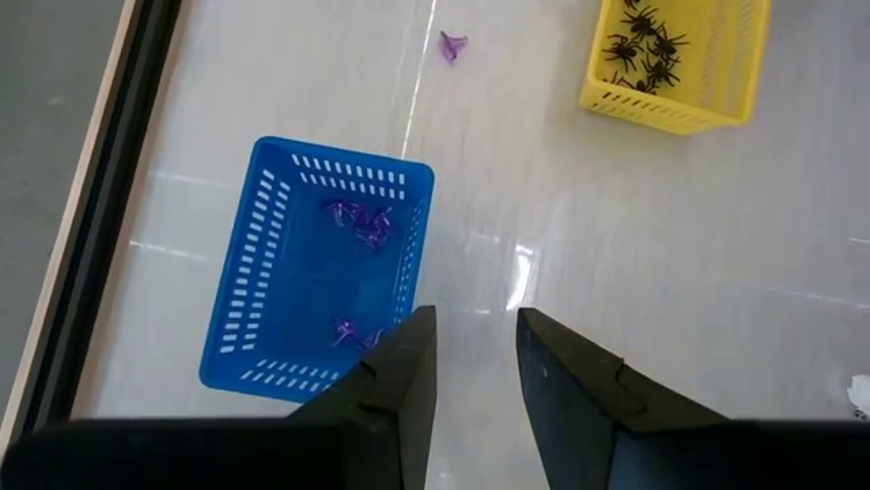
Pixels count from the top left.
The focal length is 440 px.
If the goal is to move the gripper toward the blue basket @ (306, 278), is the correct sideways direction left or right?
left

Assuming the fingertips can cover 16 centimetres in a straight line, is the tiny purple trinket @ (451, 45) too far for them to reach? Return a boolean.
true

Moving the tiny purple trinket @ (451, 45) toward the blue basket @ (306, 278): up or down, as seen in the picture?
down

